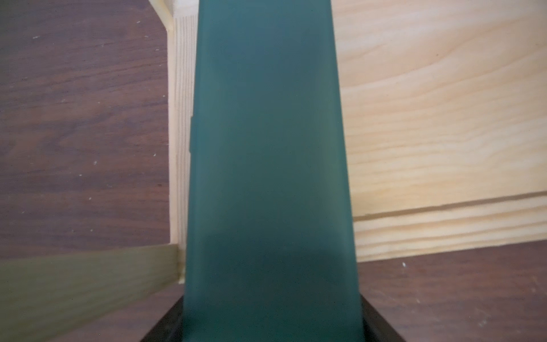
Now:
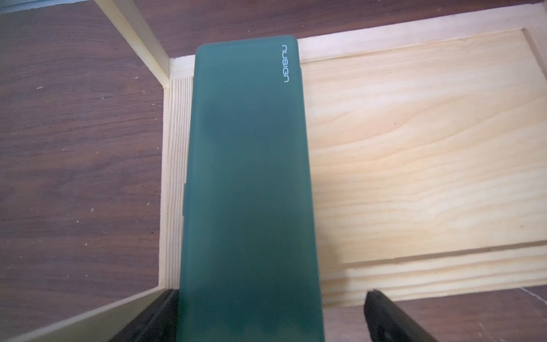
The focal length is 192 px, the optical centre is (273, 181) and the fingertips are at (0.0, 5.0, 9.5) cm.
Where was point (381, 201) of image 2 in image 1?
[422, 143]
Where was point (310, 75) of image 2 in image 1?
[336, 4]
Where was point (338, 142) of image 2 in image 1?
[369, 79]
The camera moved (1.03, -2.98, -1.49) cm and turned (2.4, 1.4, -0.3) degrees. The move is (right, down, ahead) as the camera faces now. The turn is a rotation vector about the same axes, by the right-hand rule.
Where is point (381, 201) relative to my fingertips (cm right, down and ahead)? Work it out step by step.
In image 1: (422, 143)
Lens distortion: small
Corrected for the turn = (422, 143) rotated by (-2.4, -1.4, 0.3) degrees = (414, 153)
Disparity in y = 153 - 201 = -48 px
Pixels from centre = 153 - 181 = -28 px
Depth = (focal length · move down - pixels from centre · move ahead) / disparity = (192 · (-2.98) - (-28) · (-1.49)) / (-48) = (-572.16 - 41.72) / (-48) = -613.88 / (-48) = 12.8 cm
Right of the camera = (x - centre x) · depth / focal length = (381 - 273) · 12.8 / 192 = 7.2 cm
Down from the camera = (y - centre y) · depth / focal length = (201 - 181) · 12.8 / 192 = 1.3 cm
From the fingertips = (right, down, depth) - fingertips = (7.2, 1.3, 12.8) - (0.0, 5.0, 9.5) = (7.2, -3.7, 3.3) cm
Is that point where the fingertips would close? no
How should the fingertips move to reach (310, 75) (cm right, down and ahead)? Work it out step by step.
In image 1: (336, 4)
Lens distortion: small
Corrected for the turn = (336, 4) rotated by (-2.4, -1.4, 0.3) degrees = (330, 20)
Disparity in y = 20 - 75 = -55 px
Pixels from centre = 20 - 181 = -161 px
Depth = (focal length · move down - pixels from centre · move ahead) / disparity = (192 · (-2.98) - (-161) · (-1.49)) / (-55) = (-572.16 - 239.89) / (-55) = -812.05 / (-55) = 14.8 cm
Right of the camera ≈ 2.9 cm
Down from the camera ≈ -7.7 cm
From the fingertips = (right, down, depth) - fingertips = (2.9, -7.7, 14.8) - (0.0, 5.0, 9.5) = (2.9, -12.7, 5.3) cm
Is that point where the fingertips would close? no
